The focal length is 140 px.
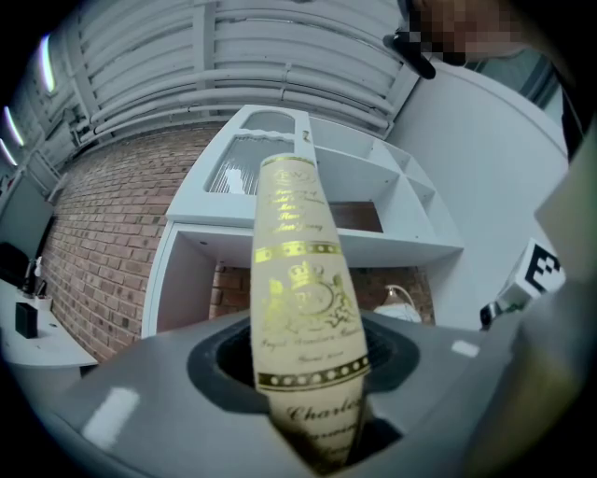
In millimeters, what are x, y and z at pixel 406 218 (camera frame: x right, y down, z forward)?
(409, -78, 474)

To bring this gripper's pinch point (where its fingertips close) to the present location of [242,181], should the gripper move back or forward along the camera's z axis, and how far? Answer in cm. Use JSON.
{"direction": "forward", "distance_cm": 16.7}

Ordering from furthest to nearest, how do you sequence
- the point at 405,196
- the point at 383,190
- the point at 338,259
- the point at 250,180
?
the point at 383,190
the point at 405,196
the point at 250,180
the point at 338,259

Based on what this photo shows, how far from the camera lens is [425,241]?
1.108 ft

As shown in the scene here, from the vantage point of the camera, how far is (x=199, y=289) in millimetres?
288

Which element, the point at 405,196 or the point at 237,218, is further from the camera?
the point at 405,196

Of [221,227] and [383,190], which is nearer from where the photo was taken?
[221,227]

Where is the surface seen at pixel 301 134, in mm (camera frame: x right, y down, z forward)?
(0, -344, 403)

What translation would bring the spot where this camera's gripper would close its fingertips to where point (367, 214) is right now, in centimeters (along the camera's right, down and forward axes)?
(15.8, -11.5, 22.1)

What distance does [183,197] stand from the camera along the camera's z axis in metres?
0.221

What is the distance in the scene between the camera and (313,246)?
0.080 meters

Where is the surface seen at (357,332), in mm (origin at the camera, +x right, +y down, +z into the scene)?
(29, 49, 63)

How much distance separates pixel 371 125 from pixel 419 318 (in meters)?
1.615

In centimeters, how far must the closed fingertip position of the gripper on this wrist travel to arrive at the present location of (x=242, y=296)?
43.1

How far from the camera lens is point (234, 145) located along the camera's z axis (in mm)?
336

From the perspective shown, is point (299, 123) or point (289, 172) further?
point (299, 123)

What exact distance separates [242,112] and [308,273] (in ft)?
2.240

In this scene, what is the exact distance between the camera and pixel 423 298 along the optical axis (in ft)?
1.975

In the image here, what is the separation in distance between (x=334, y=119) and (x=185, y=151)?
4.076 ft

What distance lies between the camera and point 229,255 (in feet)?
1.052

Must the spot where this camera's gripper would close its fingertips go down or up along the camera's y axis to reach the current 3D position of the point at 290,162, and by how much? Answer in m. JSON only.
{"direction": "up", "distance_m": 0.121}

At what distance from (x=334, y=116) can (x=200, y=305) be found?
62.62 inches

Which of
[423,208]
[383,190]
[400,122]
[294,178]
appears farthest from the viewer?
[400,122]

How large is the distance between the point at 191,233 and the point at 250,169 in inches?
7.56

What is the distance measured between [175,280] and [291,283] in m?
0.266

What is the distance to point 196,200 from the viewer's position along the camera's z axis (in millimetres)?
225

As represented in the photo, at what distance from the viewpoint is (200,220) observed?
0.219 meters
